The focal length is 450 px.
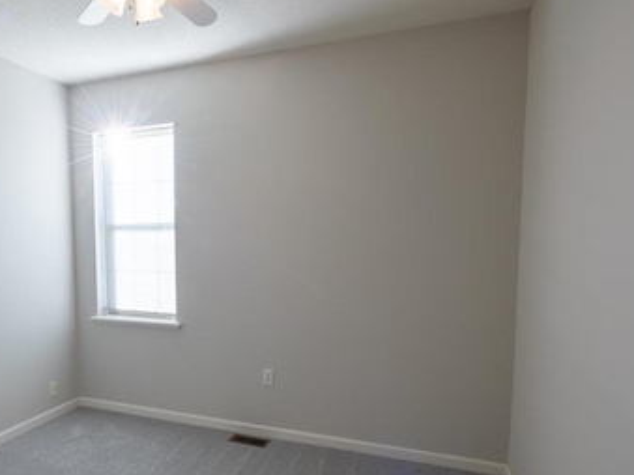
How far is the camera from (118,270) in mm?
3406

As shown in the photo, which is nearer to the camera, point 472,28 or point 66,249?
point 472,28

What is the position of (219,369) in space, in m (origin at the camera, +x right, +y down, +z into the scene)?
(-0.72, 0.97, 3.07)

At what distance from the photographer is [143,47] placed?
277 cm

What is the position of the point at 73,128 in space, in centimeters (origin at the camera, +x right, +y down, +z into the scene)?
(-194, -85, 332)

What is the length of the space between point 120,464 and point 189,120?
7.66 ft

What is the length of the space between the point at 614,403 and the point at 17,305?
10.7 feet

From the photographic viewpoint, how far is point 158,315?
329cm

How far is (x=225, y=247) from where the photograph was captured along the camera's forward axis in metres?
3.08

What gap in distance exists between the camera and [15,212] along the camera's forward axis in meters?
2.81

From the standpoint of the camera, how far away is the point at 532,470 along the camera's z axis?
2.13m

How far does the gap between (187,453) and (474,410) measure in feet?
5.79

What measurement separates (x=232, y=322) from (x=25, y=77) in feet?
7.39

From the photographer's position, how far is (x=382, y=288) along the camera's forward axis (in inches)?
113

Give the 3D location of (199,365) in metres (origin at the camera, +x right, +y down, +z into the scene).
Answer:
(-0.89, 0.96, 3.11)

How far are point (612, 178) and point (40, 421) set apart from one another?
3539 millimetres

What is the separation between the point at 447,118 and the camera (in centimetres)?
278

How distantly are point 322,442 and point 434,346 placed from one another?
97 centimetres

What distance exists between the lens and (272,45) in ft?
9.61

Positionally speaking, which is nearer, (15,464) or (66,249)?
(15,464)

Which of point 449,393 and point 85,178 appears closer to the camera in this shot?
point 449,393
